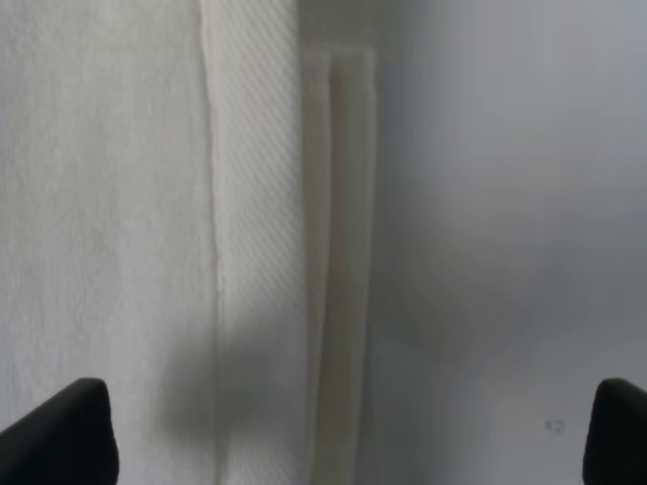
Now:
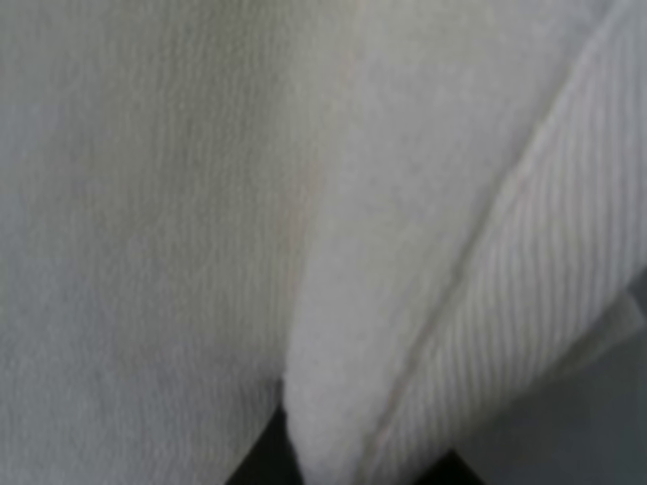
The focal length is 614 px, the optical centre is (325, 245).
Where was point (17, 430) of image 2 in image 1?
out of view
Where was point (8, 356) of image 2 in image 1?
out of view
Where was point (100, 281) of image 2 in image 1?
out of view
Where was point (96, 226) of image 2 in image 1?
out of view
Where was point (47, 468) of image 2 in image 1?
out of view
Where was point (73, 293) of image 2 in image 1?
out of view
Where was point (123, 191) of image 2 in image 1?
out of view
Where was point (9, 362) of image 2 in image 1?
out of view
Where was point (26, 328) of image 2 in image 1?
out of view
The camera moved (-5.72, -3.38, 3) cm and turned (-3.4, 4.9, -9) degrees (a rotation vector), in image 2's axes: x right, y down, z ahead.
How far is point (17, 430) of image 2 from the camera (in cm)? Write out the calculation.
Match in image 1: out of view, so can't triangulate
Depth by eye: about 12.3 cm
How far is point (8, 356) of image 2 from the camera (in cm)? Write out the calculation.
Match in image 1: out of view, so can't triangulate
Depth by eye: about 12.2 cm
